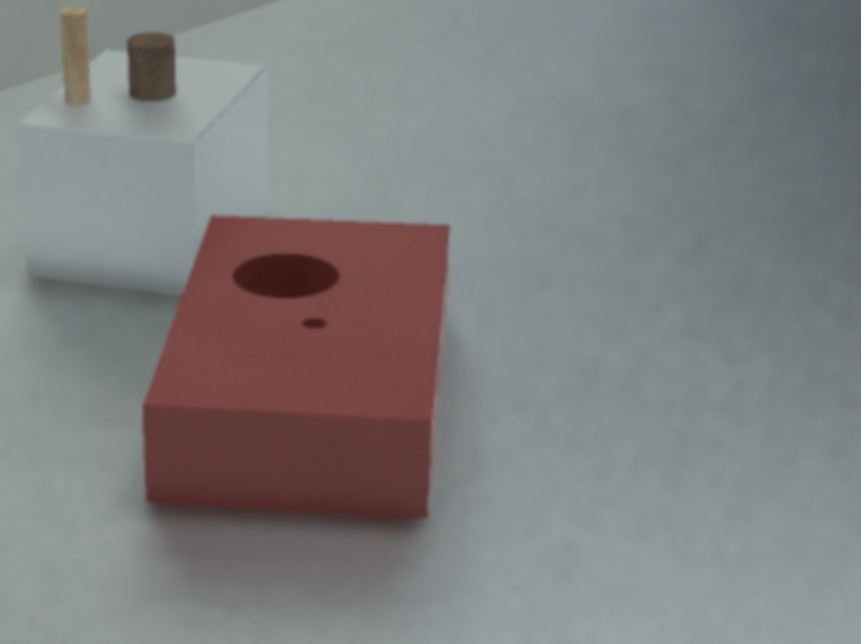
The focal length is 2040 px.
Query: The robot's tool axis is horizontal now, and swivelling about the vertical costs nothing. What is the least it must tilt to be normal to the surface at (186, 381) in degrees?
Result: Roughly 90 deg.
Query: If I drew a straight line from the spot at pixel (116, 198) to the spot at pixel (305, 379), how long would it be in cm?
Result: Roughly 14 cm.
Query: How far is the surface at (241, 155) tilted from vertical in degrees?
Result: Roughly 0 deg.
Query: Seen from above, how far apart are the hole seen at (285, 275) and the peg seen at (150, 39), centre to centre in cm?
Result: Roughly 11 cm.
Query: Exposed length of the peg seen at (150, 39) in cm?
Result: Roughly 2 cm.
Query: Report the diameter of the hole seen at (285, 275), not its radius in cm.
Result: Roughly 3 cm.
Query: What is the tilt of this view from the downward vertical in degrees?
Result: Roughly 64 deg.
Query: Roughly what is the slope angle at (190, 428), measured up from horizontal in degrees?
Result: Roughly 90 deg.
